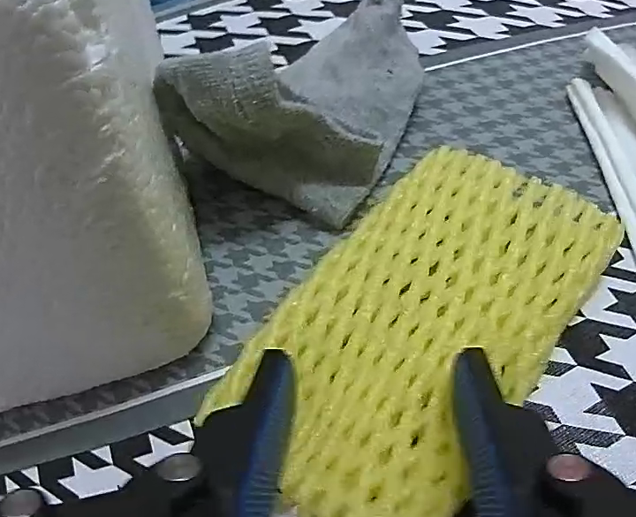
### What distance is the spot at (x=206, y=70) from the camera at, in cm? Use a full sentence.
From the viewpoint of this photo, the spot at (x=206, y=70) is 13.6 cm away.

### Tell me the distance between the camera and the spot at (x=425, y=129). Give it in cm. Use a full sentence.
Seen from the camera, the spot at (x=425, y=129) lies at a depth of 19.6 cm.

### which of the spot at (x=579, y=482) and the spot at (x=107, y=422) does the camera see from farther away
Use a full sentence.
Comparing the spot at (x=579, y=482) with the spot at (x=107, y=422), the object at greater depth is the spot at (x=107, y=422).

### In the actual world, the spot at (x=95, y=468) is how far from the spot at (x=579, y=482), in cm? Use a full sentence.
Between the spot at (x=95, y=468) and the spot at (x=579, y=482), the distance is 11.8 cm.

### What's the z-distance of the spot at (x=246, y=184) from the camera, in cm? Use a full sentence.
Seen from the camera, the spot at (x=246, y=184) lies at a depth of 19.0 cm.

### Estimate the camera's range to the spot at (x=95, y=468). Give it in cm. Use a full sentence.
Measured from the camera, the spot at (x=95, y=468) is 13.0 cm away.

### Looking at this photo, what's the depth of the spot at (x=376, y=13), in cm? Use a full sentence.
The camera's distance to the spot at (x=376, y=13) comes out to 21.1 cm.

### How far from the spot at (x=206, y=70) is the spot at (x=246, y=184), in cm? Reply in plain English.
Straight-line distance, the spot at (x=246, y=184) to the spot at (x=206, y=70): 5.9 cm.

